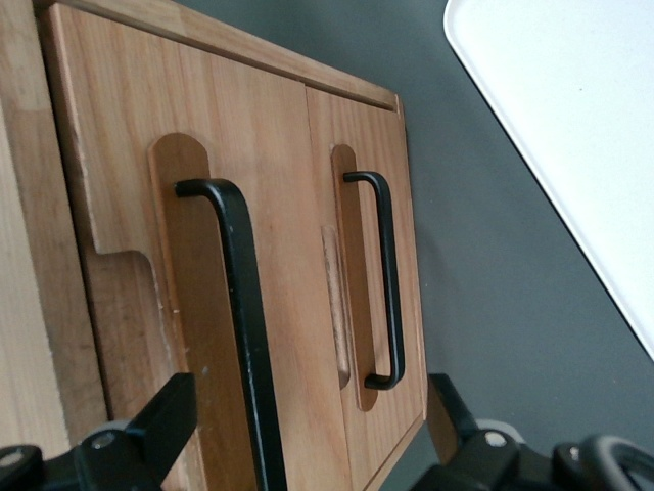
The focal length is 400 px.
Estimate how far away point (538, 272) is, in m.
0.355
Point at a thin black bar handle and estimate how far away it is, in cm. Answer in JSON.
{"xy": [226, 196], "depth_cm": 16.1}
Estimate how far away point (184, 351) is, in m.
0.171
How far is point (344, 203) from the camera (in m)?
0.295
